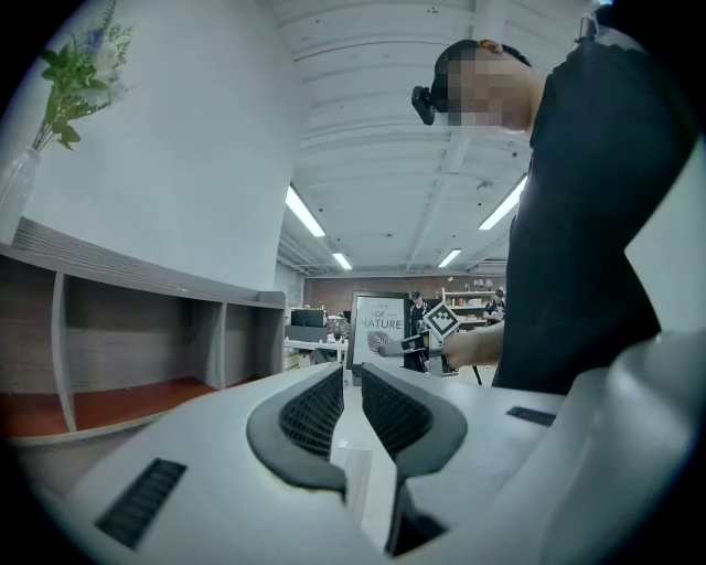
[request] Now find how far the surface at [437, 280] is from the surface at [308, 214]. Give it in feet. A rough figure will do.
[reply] ~12 feet
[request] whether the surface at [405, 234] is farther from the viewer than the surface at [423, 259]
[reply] no
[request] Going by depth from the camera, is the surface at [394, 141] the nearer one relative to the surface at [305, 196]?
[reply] yes
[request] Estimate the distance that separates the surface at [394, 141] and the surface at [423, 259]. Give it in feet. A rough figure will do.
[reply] ~10 feet
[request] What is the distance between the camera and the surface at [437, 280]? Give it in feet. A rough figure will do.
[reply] ~14 feet
